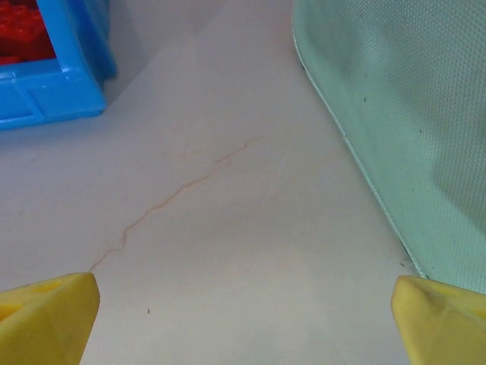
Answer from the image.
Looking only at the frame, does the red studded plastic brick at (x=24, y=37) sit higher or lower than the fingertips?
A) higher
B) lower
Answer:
A) higher
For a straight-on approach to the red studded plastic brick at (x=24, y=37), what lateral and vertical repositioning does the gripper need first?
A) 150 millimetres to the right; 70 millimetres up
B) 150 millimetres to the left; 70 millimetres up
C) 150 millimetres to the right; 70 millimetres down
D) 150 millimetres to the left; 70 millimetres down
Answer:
B) 150 millimetres to the left; 70 millimetres up
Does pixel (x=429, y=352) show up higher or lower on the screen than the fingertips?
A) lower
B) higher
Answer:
A) lower
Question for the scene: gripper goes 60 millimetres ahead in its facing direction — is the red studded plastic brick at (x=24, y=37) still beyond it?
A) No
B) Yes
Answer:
B) Yes
